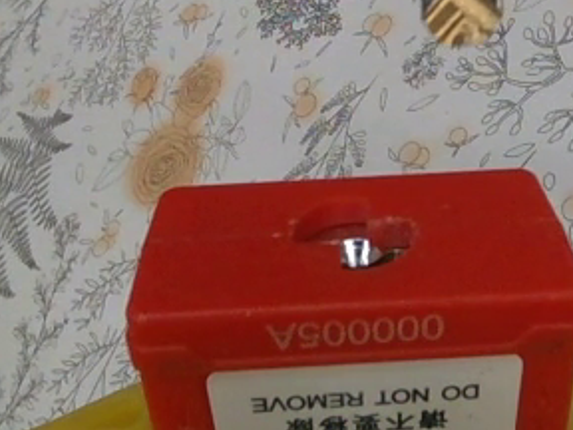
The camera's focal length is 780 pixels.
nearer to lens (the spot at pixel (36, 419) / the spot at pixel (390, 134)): the spot at pixel (390, 134)
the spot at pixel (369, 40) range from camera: 13.1 inches
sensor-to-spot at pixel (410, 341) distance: 2.6 inches
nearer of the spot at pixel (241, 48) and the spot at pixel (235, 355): the spot at pixel (235, 355)
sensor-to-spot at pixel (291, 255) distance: 2.7 inches
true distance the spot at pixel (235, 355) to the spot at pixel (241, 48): 12.7 inches
